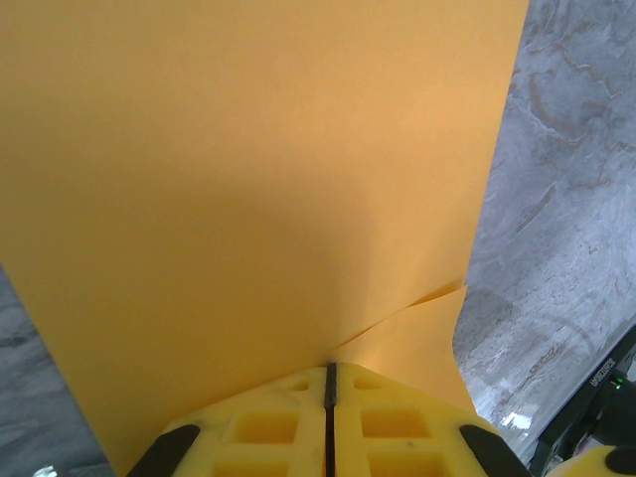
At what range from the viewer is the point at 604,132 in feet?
0.483

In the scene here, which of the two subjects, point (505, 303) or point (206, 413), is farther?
point (505, 303)

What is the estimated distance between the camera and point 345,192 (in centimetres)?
7.4

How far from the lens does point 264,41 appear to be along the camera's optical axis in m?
0.054

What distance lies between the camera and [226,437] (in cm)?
6.0

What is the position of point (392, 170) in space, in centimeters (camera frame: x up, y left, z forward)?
(1.4, -1.4, 8.0)

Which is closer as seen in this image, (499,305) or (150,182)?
(150,182)

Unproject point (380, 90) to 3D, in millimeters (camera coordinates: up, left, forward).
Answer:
(27, -10, 70)

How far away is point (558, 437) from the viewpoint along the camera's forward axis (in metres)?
0.313

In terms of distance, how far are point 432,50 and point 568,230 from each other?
0.126 m

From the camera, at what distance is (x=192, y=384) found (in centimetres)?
6.9

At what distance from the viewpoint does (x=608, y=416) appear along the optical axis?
33.0cm

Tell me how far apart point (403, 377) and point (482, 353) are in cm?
5.6

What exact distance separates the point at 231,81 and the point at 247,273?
31mm

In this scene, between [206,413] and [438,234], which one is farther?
[438,234]

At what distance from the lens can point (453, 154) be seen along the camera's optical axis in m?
0.091

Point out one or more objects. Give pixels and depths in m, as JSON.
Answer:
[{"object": "sheet", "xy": [247, 179], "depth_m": 0.060}]

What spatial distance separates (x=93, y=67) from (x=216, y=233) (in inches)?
1.06
